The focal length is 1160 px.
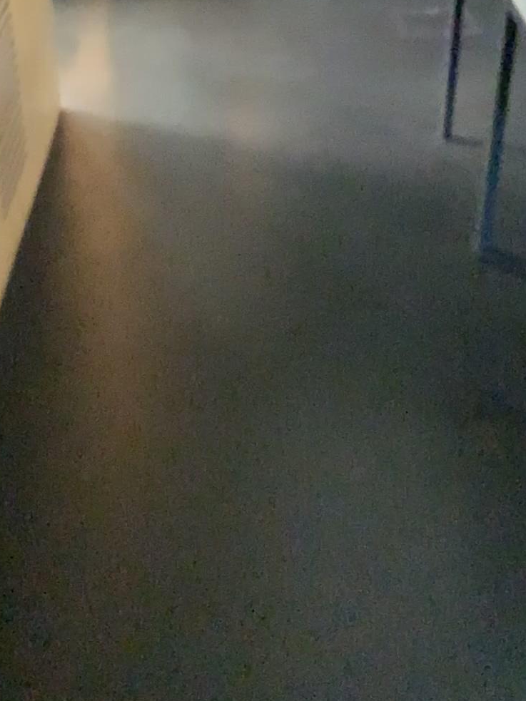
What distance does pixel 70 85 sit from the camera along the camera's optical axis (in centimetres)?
389

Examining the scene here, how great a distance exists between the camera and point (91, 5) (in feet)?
15.0

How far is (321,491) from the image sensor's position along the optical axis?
226 cm

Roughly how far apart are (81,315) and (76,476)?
0.56 metres

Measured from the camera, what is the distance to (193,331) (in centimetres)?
270

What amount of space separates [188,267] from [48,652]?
3.98 ft

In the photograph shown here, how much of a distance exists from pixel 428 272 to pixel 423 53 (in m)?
1.54

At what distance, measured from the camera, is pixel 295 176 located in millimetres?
3341

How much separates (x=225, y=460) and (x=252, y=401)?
0.19m

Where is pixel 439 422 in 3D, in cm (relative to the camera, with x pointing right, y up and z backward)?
(36, -15, -243)

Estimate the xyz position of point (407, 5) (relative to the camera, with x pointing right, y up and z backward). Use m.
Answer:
(0.59, 1.40, -4.58)

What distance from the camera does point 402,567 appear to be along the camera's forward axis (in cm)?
210

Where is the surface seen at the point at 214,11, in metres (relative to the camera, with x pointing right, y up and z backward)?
(-0.19, 1.36, -4.53)

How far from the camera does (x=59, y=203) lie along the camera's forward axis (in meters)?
3.19

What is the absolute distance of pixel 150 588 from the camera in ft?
6.77

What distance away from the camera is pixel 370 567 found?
2.11 metres
